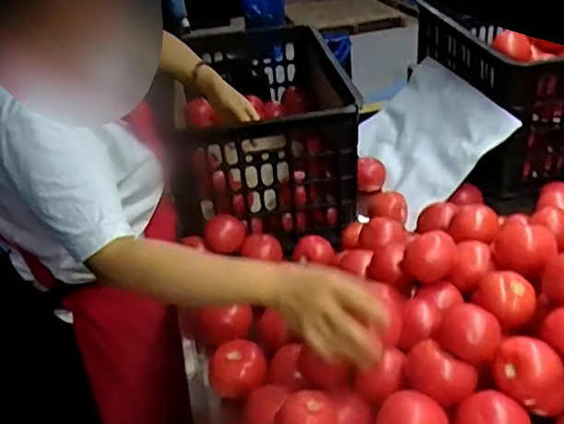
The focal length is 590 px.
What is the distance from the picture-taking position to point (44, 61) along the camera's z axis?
914 millimetres

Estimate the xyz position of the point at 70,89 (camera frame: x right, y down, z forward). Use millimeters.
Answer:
(-354, -204, 989)

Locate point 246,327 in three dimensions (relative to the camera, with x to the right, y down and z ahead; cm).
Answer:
(-5.1, 16.7, 85.3)

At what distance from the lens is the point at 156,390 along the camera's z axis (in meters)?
1.06

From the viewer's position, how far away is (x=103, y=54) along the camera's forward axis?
3.338 ft

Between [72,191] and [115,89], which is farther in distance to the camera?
[115,89]

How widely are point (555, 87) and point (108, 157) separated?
76.1 centimetres

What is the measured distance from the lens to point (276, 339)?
2.687ft

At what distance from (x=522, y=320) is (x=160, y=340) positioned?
0.59 metres

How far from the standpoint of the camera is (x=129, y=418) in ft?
3.52

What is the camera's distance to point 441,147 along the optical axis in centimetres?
113.6

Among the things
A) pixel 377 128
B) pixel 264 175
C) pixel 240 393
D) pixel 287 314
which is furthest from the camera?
pixel 377 128

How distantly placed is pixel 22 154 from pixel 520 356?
621 millimetres

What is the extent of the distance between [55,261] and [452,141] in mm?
735

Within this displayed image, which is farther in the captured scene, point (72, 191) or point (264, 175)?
point (264, 175)

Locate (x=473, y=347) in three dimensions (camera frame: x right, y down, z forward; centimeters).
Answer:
(20.3, 14.4, 62.6)

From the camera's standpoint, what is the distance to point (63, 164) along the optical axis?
2.491 ft

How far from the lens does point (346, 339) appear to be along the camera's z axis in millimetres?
614

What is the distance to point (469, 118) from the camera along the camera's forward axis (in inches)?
44.39

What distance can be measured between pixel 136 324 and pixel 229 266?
0.33 m

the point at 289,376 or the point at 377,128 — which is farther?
the point at 377,128

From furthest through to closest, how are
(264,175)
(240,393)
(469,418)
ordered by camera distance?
(264,175) > (240,393) > (469,418)

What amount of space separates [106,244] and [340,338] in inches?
12.13
